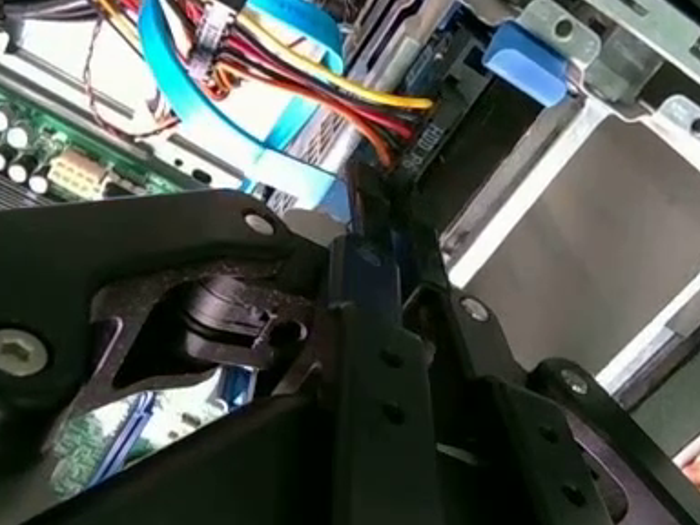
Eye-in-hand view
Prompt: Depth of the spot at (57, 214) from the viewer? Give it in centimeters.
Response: 9.1 cm from the camera.

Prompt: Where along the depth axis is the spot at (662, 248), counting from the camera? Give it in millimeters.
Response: Close to 200 mm.

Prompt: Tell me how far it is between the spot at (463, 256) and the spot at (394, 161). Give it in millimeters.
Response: Just about 29 mm.

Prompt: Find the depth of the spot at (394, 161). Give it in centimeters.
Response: Maybe 15.4 cm.

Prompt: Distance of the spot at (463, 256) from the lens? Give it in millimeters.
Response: Estimated at 168 mm.

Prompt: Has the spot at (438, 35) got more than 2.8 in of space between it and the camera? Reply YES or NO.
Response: YES

